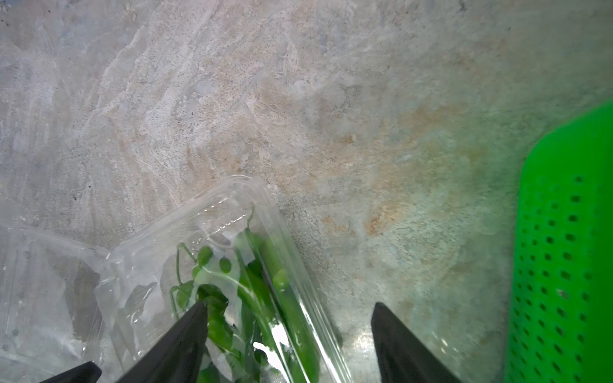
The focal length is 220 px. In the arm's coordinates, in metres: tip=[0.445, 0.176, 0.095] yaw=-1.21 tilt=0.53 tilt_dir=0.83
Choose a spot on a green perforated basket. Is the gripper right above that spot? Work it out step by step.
Green perforated basket: at (546, 280)
Spot straight below the gripper: (322, 259)
Error right in the picture ≈ 0.121 m
Error up in the picture ≈ 0.009 m, after correcting for the viewing angle (in raw pixels, the point is below the landing spot)
Picture right, in the arm's axes = (cos(yaw), sin(yaw)) = (cos(-1.21), sin(-1.21)) = (0.353, -0.936)
Picture up, in the arm's axes = (-sin(yaw), cos(yaw)) = (0.936, 0.353)
Move = error right * picture right + error up * picture up = 0.121 * (0.353, -0.936) + 0.009 * (0.936, 0.353) = (0.051, -0.110) m
Goal = tip + move = (0.445, 0.176) + (0.051, -0.110) = (0.496, 0.066) m
Length of the move = sqrt(0.051^2 + (-0.110)^2) = 0.121 m
Lined up (within 0.02 m)? 0.121 >= 0.02, so no
